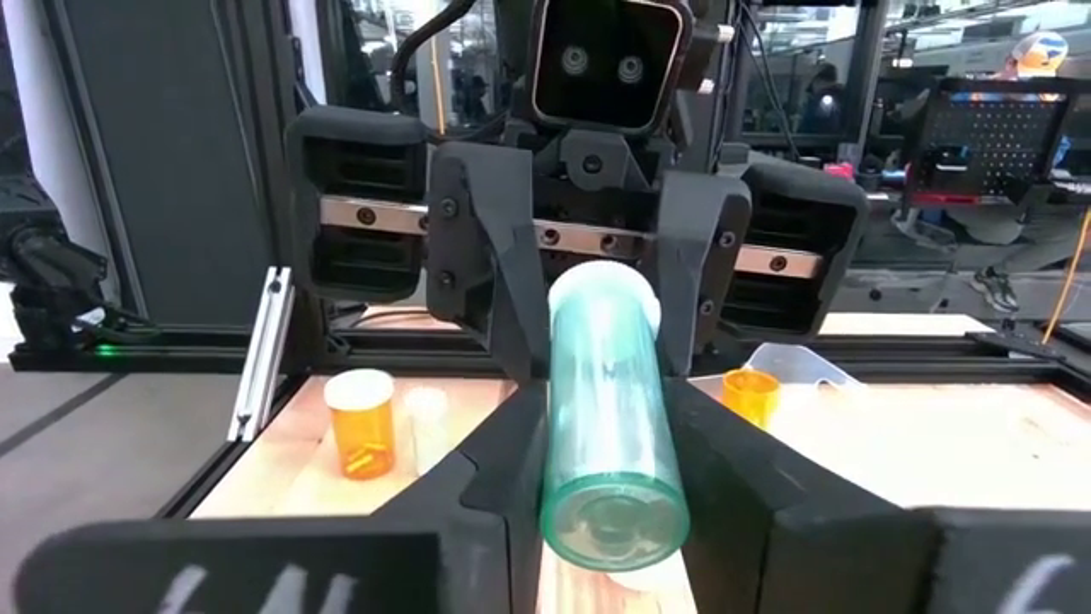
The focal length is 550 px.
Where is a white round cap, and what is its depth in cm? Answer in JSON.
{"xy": [358, 391], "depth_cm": 37.2}
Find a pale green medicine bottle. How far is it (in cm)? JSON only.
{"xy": [616, 514], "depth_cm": 8.0}
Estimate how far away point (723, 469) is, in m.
0.071
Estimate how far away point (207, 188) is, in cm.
221.0
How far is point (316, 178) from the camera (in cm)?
17.8
